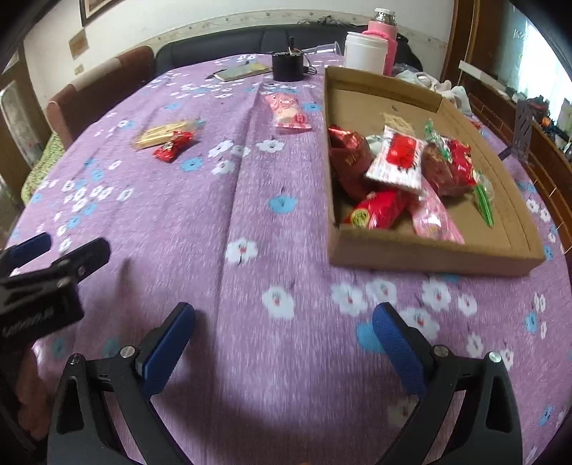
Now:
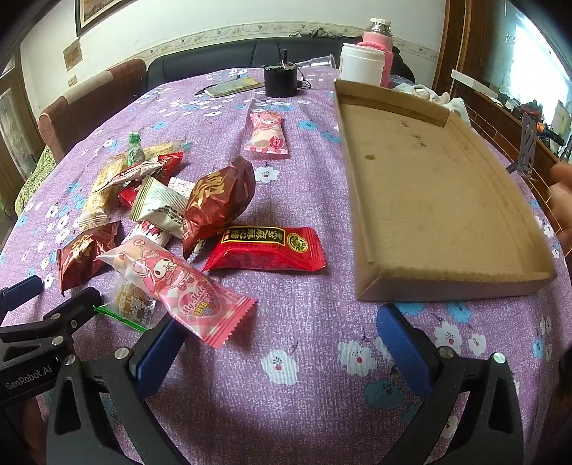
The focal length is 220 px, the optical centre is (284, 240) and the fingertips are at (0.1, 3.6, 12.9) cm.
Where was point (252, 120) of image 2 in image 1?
[264, 100]
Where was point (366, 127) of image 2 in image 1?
[353, 109]
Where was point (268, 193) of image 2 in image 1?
[273, 161]
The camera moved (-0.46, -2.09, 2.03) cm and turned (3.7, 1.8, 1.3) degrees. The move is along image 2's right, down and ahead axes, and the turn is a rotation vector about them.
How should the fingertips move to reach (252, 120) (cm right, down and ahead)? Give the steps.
Same point in image 1: (264, 100)
Lens distortion: too large to triangulate
Estimated depth: about 23.1 cm
Right of the camera: about -3.8 cm
Down from the camera: about -14.2 cm
From the fingertips = (right, down, depth) - fingertips = (-3.8, -14.2, 23.1) - (0.1, 3.6, 12.9) = (-3.9, -17.8, 10.2) cm
Is that point where the fingertips would close? no
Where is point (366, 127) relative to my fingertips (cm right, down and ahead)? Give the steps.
Same point in image 1: (353, 109)
Lens distortion: too large to triangulate
Estimated depth: about 23.0 cm
Right of the camera: about 10.1 cm
Down from the camera: about -13.9 cm
From the fingertips = (right, down, depth) - fingertips = (10.1, -13.9, 23.0) - (0.1, 3.6, 12.9) = (10.0, -17.5, 10.1) cm
Is that point where the fingertips would close? no
